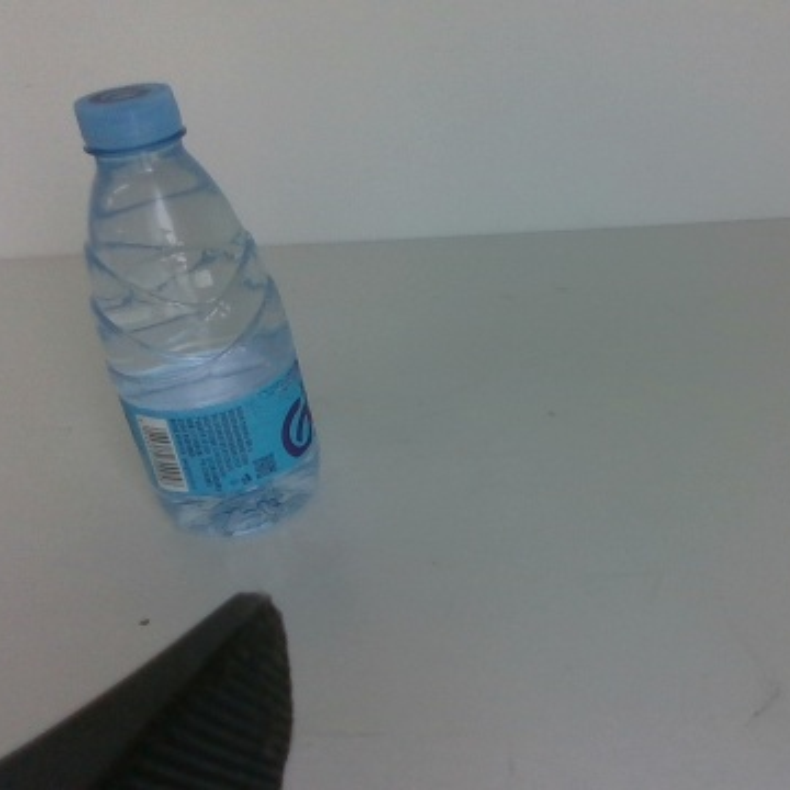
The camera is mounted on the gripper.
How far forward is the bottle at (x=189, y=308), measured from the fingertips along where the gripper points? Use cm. I'd say 22.6 cm.
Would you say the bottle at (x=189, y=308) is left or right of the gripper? Hmm, left.
